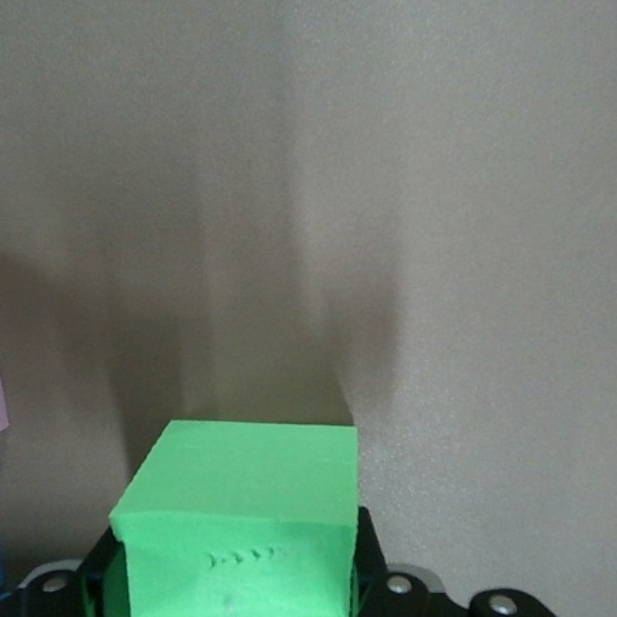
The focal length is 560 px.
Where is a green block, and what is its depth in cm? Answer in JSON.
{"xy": [234, 520], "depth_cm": 12.7}
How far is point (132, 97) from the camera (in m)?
0.162
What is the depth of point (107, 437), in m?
0.187
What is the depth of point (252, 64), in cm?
15.9
